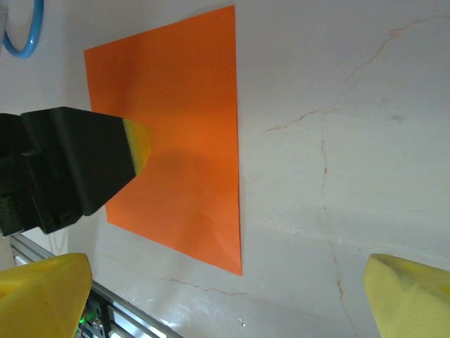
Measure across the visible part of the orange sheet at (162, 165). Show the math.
Real size ≈ 19.6 cm
Endpoints: (159, 28), (165, 245)
Apparent size = √((165 − 159)² + (245 − 28)²) = 217 px
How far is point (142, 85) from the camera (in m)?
0.246
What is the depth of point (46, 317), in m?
0.073
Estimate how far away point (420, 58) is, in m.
0.126
